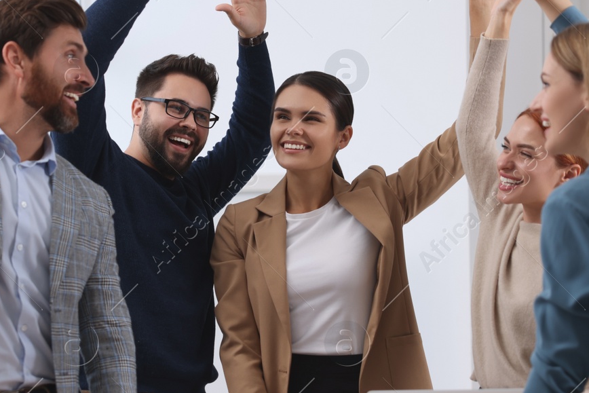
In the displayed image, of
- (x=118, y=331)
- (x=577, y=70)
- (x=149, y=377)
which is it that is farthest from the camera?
(x=149, y=377)

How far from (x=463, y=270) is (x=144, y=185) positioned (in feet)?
4.59

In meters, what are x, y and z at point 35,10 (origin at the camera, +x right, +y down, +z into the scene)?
(-0.49, -0.36, 1.99)

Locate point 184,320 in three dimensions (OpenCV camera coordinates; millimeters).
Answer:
(-259, 291, 2465)

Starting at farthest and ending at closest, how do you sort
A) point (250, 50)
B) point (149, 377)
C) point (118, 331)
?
point (250, 50) → point (149, 377) → point (118, 331)

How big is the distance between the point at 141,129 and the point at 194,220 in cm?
29

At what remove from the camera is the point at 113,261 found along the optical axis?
2.01m

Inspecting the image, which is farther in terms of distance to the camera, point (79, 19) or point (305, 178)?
point (305, 178)

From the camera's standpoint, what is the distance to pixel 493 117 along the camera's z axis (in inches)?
98.1

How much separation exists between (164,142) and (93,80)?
58cm

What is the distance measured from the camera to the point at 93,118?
8.14 feet

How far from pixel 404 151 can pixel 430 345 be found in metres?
0.68

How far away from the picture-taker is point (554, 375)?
144 cm

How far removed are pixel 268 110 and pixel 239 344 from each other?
2.32ft

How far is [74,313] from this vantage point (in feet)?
6.07

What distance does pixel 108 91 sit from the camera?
475 centimetres

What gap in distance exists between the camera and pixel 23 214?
1862mm

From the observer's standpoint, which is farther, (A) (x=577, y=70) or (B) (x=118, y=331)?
(B) (x=118, y=331)

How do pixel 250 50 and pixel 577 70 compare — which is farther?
pixel 250 50

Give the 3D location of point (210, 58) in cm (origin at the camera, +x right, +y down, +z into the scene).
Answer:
(-35, -57, 435)

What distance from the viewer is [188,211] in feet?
8.69

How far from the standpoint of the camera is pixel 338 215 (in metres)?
2.55

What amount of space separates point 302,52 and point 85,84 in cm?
213
